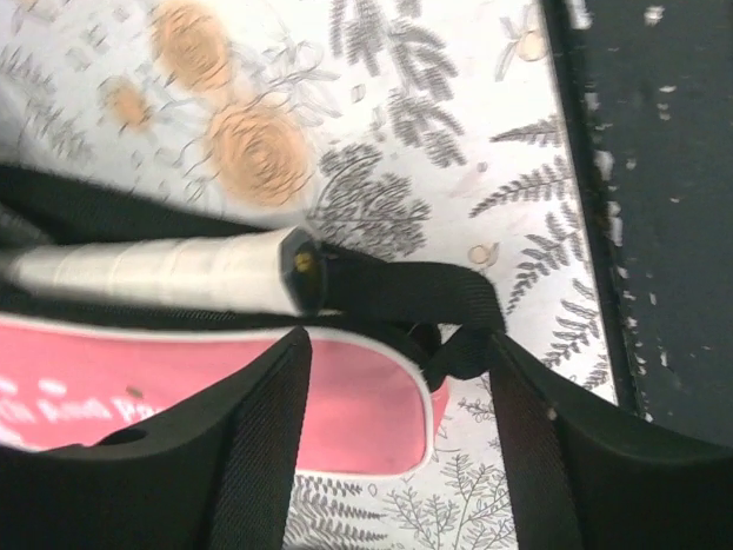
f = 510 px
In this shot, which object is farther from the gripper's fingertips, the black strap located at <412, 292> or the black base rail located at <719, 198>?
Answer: black base rail
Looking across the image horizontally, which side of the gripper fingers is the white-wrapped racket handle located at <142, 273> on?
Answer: left
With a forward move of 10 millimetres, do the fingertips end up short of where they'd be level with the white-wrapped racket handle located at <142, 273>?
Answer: yes
